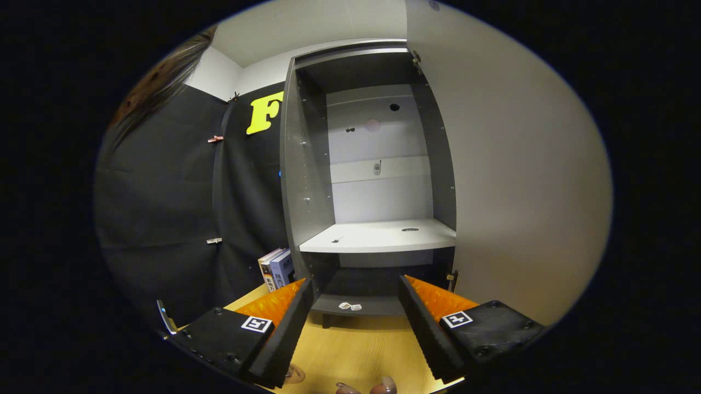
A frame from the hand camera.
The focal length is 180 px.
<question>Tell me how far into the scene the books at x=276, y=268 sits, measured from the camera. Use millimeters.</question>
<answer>about 469 mm</answer>
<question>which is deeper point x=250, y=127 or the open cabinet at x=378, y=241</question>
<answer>point x=250, y=127</answer>
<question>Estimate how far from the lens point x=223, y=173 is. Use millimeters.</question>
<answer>about 858 mm</answer>
